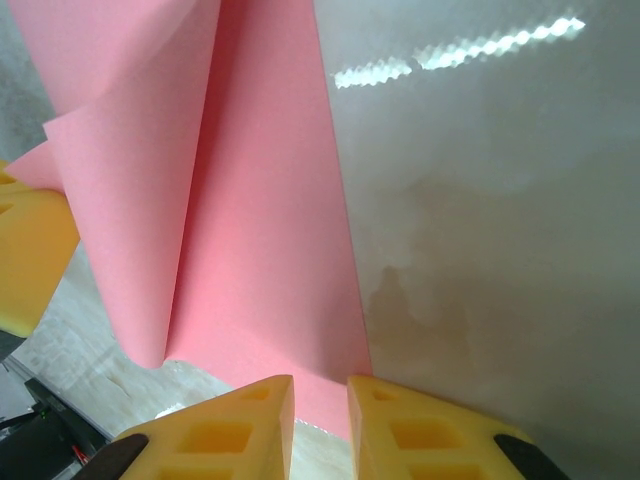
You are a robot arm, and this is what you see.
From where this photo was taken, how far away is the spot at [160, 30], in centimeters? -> Estimated at 6.2 cm.
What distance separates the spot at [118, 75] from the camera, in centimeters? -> Estimated at 6.8 cm.
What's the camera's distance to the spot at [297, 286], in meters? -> The spot at [297, 286] sits about 0.090 m away.
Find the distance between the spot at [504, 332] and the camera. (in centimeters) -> Its depth is about 6.4 cm.
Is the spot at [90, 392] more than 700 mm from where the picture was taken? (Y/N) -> N.
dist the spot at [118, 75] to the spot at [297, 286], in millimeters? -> The distance is about 54 mm.
